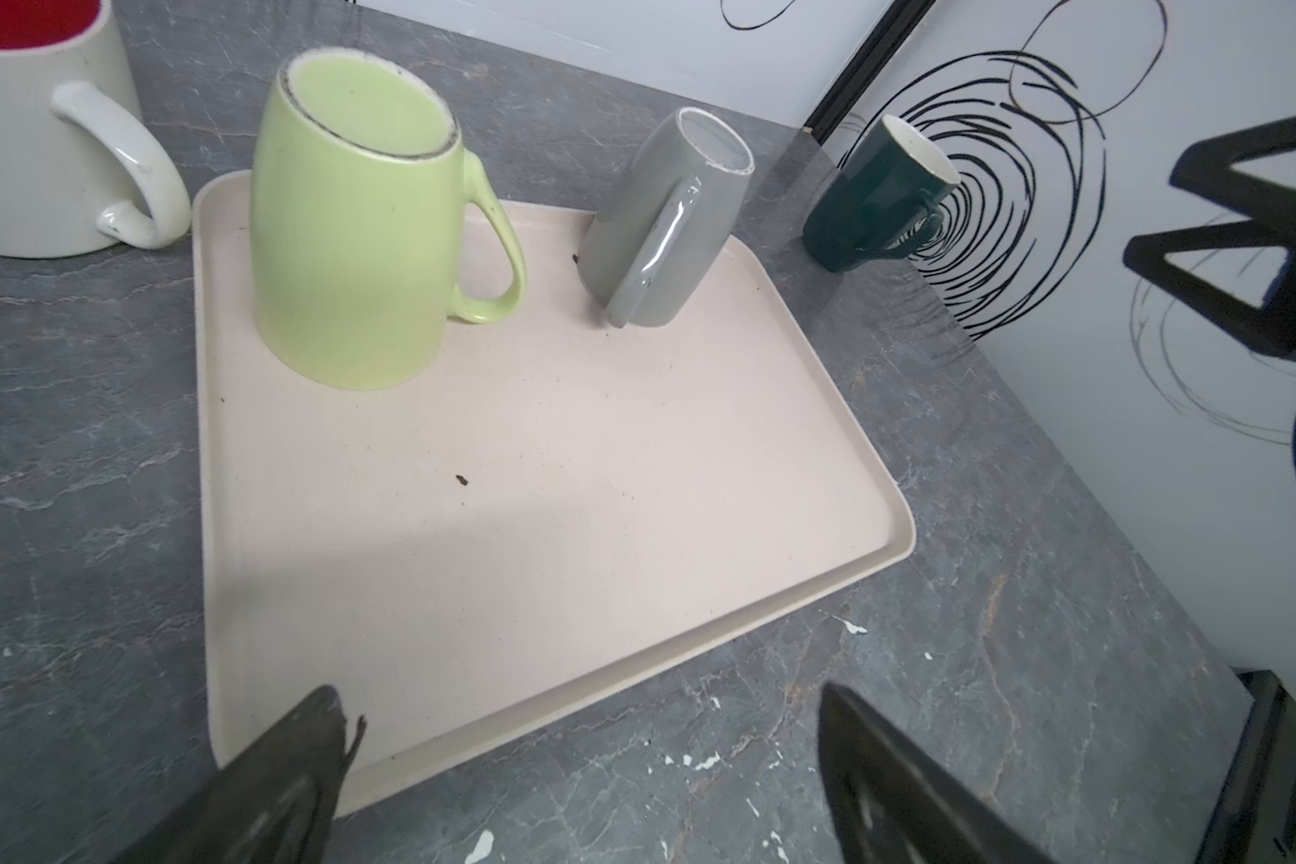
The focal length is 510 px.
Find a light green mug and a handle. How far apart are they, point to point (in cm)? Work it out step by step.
Light green mug: pixel (365, 170), depth ~ 16.3 cm
Handle: pixel (78, 104), depth ~ 16.9 cm
Difference across the image ~ 10.1 cm
Depth difference = 16.9 - 16.3 = 0.6 cm
Straight-line distance = sqrt(difference across the image**2 + depth difference**2) = sqrt(10.1**2 + 0.6**2) = 10.1 cm
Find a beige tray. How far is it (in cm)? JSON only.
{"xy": [682, 494], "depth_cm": 28.2}
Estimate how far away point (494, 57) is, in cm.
44.7
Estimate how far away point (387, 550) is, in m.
0.203
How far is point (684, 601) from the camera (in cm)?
24.8
